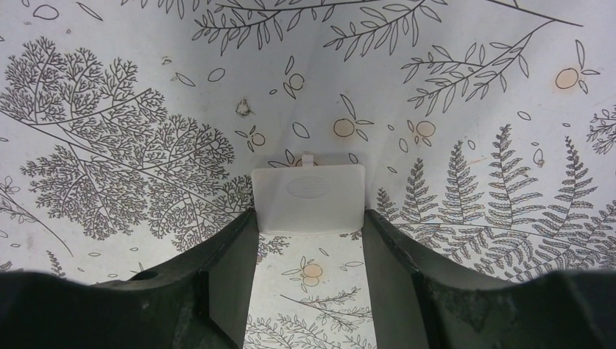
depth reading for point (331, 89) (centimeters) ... 12.3
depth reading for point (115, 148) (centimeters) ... 13.4
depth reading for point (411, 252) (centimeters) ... 9.2
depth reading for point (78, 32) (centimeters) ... 11.4
